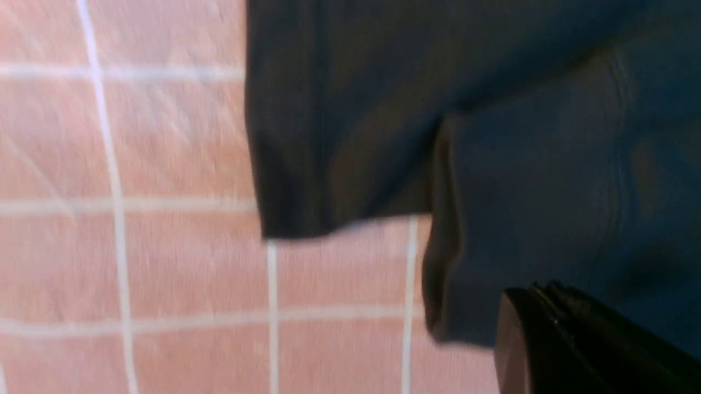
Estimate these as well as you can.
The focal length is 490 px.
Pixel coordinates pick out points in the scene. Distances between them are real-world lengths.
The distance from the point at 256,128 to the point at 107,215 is 5.7 centimeters.
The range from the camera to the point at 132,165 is 15.6 centimeters.
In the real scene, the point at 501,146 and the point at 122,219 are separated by 12.5 centimeters, point to point.
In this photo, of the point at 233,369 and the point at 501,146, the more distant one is the point at 233,369.
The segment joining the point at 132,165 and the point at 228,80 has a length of 4.1 centimeters.
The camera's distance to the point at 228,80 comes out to 15.0 centimeters.
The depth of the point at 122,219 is 16.1 centimeters.
